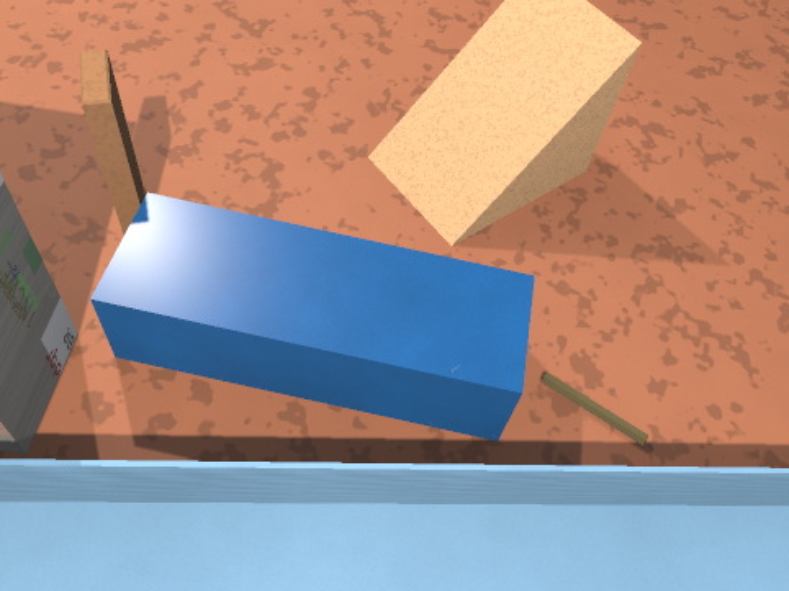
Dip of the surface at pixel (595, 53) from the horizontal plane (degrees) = 41
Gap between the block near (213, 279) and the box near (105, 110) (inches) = 0.5
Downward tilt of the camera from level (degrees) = 56
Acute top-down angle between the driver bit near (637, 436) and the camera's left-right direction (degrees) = 35
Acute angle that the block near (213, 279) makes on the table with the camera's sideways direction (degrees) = 11
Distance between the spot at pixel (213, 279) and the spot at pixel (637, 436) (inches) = 5.9
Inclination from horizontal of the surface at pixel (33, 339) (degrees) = 90
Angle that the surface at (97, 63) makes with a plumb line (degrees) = 88
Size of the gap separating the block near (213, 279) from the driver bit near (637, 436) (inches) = 0.5
